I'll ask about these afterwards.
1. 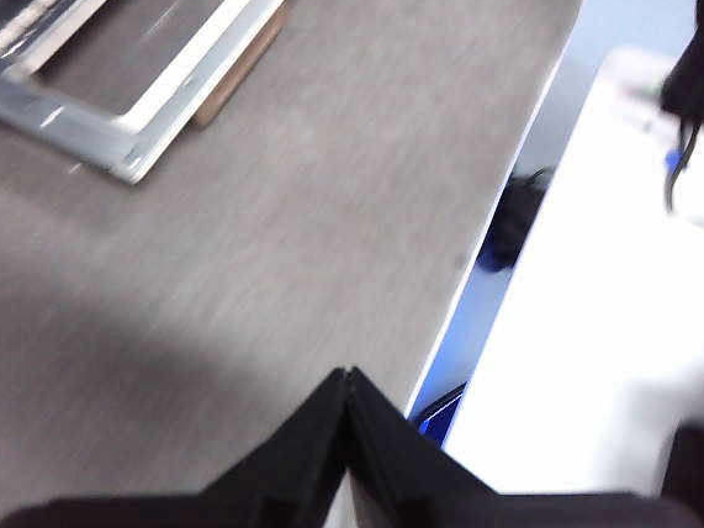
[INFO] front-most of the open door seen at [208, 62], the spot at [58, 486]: the spot at [58, 486]
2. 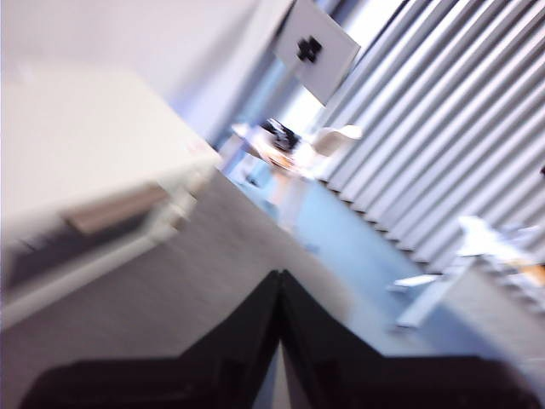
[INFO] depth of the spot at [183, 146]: 55.6 centimeters
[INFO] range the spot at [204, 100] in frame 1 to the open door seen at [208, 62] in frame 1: 2.9 centimeters
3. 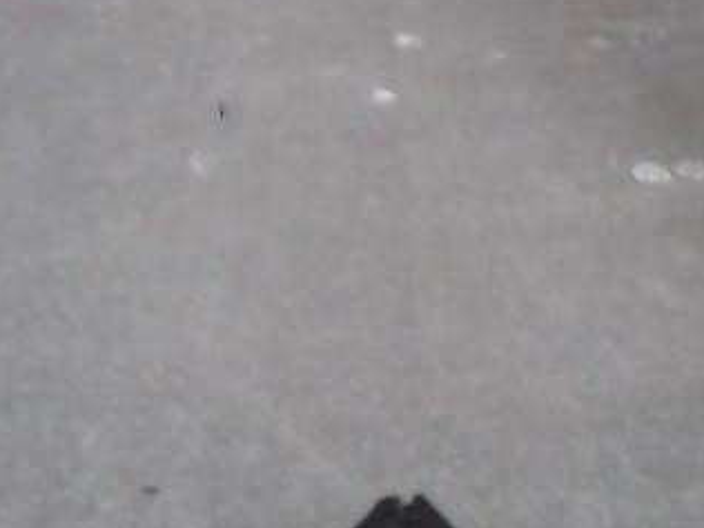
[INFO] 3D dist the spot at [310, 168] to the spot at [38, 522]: 20.3 centimeters
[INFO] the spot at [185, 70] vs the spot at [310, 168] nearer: the spot at [310, 168]
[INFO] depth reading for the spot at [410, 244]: 37.7 centimeters
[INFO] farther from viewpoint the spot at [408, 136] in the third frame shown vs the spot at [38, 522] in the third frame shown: the spot at [408, 136] in the third frame shown
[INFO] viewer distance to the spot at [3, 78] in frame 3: 50.6 centimeters
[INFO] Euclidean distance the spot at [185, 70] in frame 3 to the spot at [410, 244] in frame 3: 19.1 centimeters
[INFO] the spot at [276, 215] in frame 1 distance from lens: 40.9 centimeters
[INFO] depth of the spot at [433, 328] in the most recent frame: 33.3 centimeters
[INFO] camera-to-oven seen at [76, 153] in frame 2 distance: 41.3 centimeters
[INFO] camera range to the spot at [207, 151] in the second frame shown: 59.1 centimeters
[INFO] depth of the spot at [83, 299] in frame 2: 52.8 centimeters
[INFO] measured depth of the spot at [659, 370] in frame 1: 36.1 centimeters
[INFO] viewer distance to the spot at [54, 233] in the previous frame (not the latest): 38.6 centimeters
